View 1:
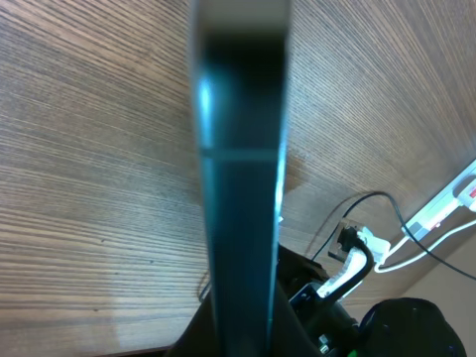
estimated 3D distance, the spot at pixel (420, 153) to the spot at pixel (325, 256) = 204 millimeters
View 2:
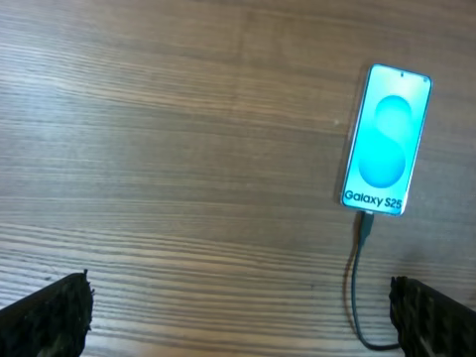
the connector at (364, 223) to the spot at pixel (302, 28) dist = 207 millimeters
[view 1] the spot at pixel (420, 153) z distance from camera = 418 millimeters
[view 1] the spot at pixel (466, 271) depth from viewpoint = 821 millimeters
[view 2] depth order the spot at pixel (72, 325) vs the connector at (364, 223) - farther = The connector at (364, 223)
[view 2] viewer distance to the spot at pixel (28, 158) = 292 millimeters
